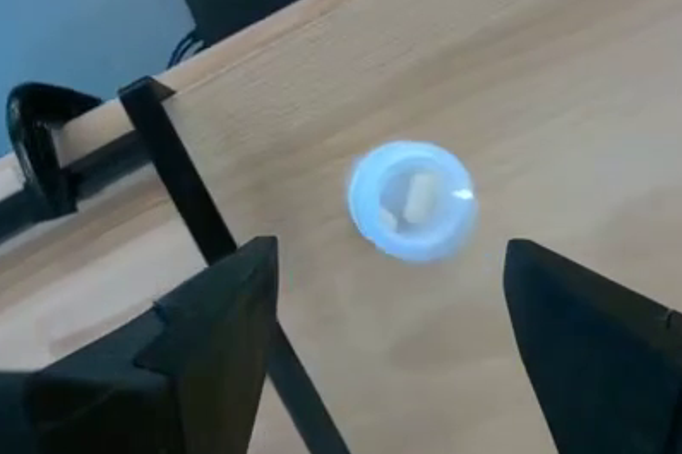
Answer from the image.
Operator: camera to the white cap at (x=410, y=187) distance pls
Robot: approximately 207 mm
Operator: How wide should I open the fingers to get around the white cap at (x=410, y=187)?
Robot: approximately 47 mm
